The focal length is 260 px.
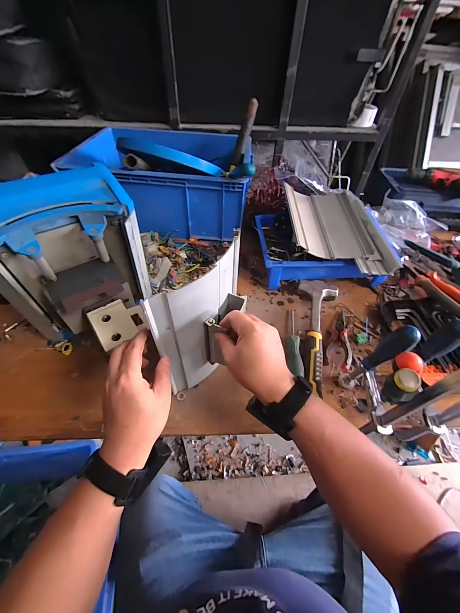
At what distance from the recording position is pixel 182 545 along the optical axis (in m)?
0.45

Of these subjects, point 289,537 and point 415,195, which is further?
point 415,195

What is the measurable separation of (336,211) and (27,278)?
658 mm

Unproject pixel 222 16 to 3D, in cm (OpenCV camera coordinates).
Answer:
(-1.9, -76.7, 67.8)

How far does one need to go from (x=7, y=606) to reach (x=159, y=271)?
543 millimetres

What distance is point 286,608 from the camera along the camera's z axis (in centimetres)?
27.4

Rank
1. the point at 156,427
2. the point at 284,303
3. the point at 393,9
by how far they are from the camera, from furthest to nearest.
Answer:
1. the point at 393,9
2. the point at 284,303
3. the point at 156,427

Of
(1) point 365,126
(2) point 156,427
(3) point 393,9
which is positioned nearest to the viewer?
(2) point 156,427

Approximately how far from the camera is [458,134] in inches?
50.71

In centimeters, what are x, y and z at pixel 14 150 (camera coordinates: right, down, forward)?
(-109.7, -79.6, 130.7)

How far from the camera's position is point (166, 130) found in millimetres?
862

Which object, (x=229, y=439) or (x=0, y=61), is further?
(x=229, y=439)

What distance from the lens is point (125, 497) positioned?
10.38 inches

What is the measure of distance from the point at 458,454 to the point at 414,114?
5.081 feet

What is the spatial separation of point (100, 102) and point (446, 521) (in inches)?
51.37

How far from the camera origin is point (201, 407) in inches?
17.85

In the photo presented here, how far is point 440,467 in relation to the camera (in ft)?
3.17

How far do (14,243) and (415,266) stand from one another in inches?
31.39

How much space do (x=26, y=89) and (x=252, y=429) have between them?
1081 mm

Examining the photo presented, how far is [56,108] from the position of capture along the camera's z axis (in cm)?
81.3

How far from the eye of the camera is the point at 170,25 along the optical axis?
0.68 metres

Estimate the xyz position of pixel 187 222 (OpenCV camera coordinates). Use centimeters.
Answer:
(-11.5, -22.8, 69.4)

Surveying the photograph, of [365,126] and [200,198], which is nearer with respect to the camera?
[200,198]
